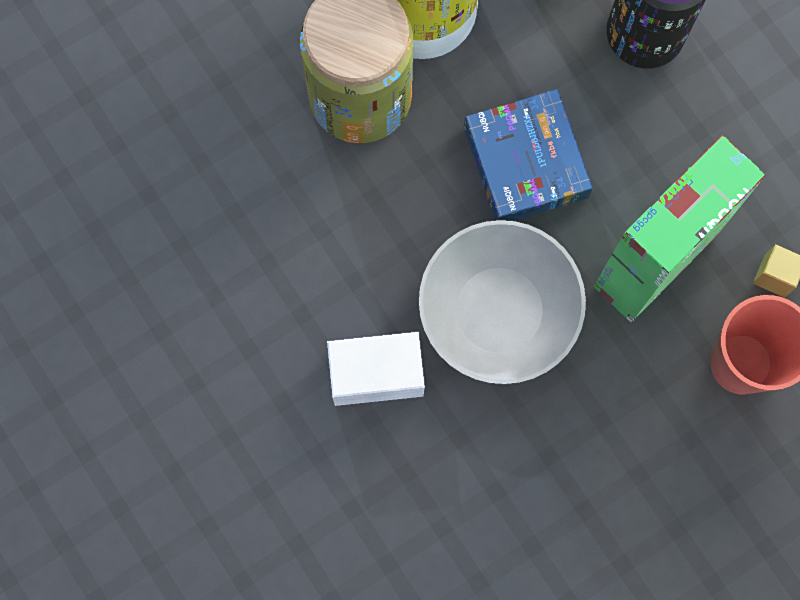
distance from camera to the block at <779, 271>: 1.19 m.
the spot at pixel <410, 336> depth (from camera): 1.17 m.
point-to-point distance the bowl at <502, 302>–the jar at <358, 67>: 0.22 m.
